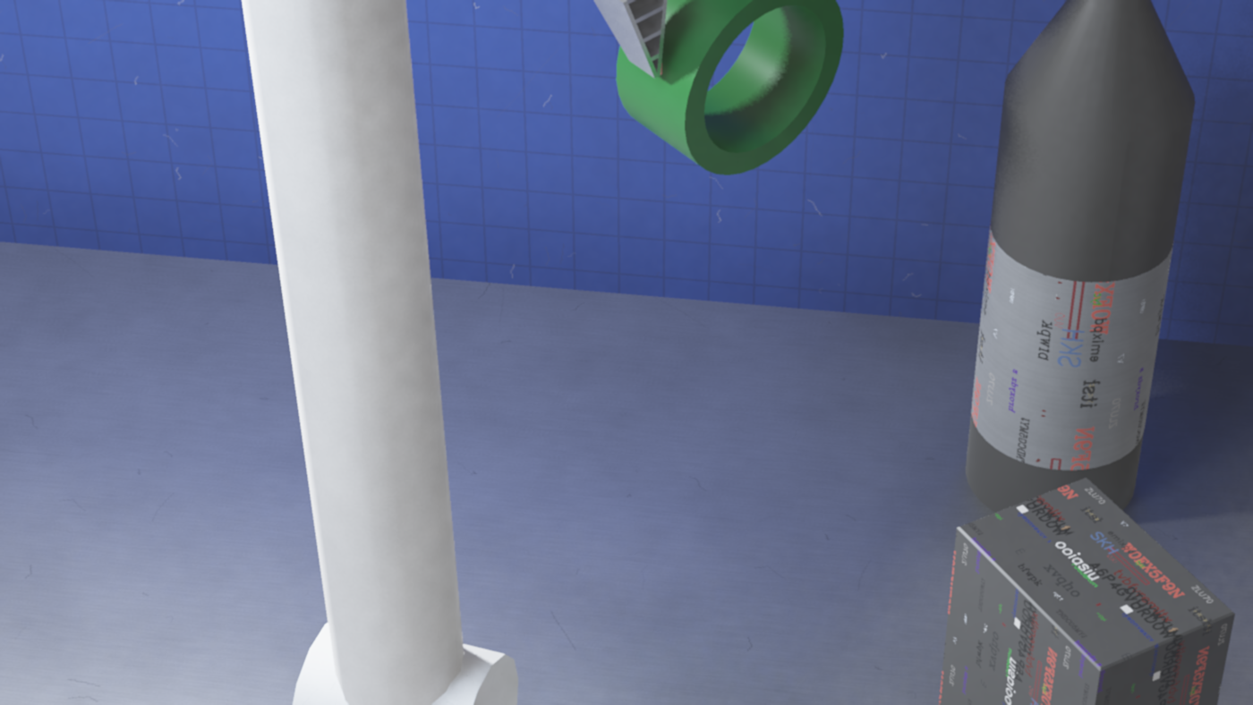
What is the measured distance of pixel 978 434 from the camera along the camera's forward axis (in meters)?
1.251

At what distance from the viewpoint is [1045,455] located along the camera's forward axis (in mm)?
1222

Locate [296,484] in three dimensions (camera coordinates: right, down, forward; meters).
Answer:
(-0.172, 0.069, 1.281)

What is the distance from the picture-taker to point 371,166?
0.705 m

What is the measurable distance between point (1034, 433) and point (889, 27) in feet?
0.856

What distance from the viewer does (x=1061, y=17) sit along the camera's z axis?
111.9 centimetres

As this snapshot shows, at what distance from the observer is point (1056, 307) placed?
1.168 metres

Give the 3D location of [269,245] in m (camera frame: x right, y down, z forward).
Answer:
(-0.218, -0.065, 1.500)

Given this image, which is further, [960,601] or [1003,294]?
[1003,294]

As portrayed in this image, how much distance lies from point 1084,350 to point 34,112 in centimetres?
65.8

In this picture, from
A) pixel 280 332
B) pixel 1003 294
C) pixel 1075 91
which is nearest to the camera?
pixel 1075 91

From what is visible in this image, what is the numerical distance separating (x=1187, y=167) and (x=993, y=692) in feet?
1.557

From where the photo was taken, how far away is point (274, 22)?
67.4cm

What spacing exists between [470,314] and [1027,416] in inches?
13.69

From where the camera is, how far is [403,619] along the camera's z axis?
819mm

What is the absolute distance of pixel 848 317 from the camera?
139.7 cm

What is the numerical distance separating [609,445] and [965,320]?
10.51 inches

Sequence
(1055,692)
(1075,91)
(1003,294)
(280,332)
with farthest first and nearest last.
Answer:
(280,332) > (1003,294) > (1075,91) > (1055,692)

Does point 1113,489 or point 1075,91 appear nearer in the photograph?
point 1075,91

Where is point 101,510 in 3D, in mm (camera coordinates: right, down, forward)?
(-271, 82, 1265)

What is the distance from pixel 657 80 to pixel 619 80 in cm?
2.8

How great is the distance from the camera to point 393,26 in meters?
0.686
